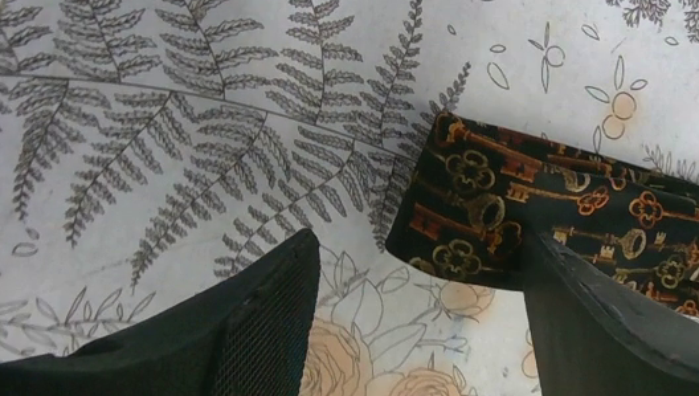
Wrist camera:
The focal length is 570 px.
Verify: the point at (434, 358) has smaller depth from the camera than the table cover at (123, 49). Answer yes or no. No.
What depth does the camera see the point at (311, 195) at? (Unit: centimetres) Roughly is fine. About 16 centimetres.
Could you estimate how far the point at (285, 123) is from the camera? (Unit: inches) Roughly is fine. About 6 inches.
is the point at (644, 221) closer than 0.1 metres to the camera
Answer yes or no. No.
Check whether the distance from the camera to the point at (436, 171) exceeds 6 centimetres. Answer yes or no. Yes.
